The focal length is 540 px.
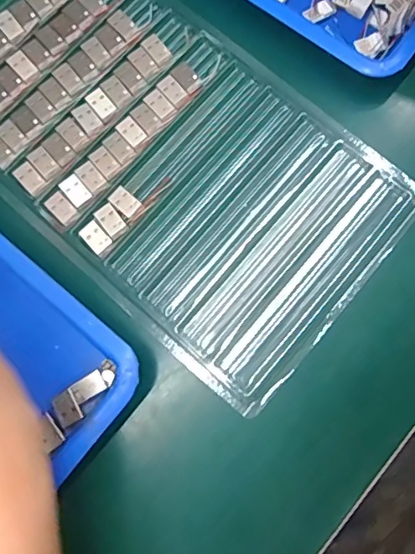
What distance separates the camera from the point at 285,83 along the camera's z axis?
326mm

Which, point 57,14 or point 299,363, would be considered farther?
point 57,14

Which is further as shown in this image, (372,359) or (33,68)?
(33,68)

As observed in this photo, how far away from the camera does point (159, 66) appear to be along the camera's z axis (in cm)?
33.3

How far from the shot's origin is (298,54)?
32.8 centimetres

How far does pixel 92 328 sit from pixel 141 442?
0.234 ft

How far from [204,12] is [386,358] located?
247 millimetres

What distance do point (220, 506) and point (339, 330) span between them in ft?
0.375

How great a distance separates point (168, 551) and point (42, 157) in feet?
0.773

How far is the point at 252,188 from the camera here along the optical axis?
0.326 meters

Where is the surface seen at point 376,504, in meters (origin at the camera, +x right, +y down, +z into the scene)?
(0.140, 0.183, 0.451)

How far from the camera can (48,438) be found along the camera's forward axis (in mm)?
316

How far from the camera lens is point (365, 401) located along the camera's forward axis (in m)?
0.303

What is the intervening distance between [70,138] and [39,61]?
0.057m

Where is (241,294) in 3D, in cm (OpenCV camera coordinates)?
(2.1, 0.9, 31.9)

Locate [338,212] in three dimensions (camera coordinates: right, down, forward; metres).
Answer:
(0.080, -0.039, 0.316)

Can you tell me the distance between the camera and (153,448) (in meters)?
0.318

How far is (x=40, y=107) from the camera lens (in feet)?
1.113

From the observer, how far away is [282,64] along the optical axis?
1.075 feet
